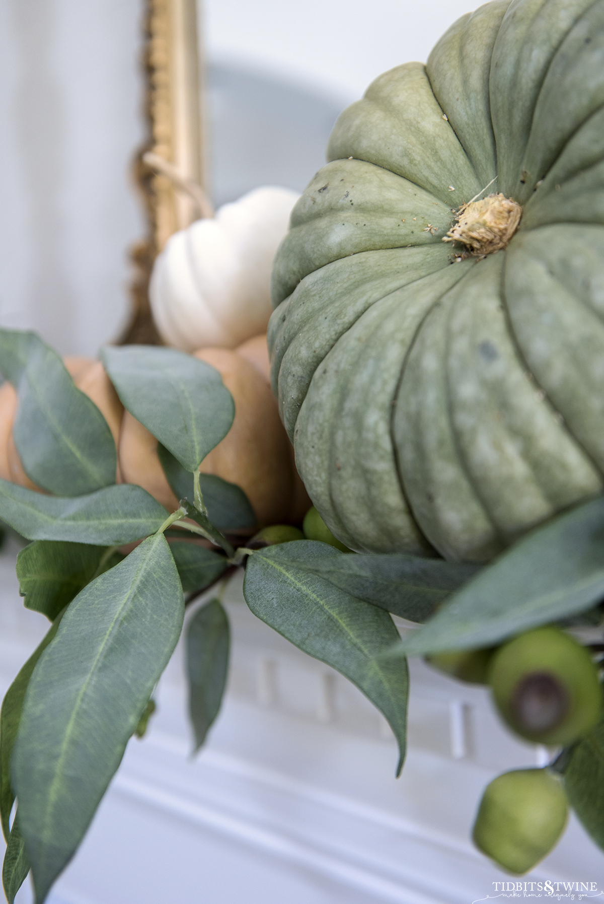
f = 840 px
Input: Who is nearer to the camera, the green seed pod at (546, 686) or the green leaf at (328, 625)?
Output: Weighing the green seed pod at (546, 686) against the green leaf at (328, 625) for camera distance, the nearer is the green seed pod.
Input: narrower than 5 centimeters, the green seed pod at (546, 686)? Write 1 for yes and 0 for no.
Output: 1
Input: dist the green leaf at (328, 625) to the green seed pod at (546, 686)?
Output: The estimated distance from the green seed pod at (546, 686) to the green leaf at (328, 625) is 7.5 centimeters.
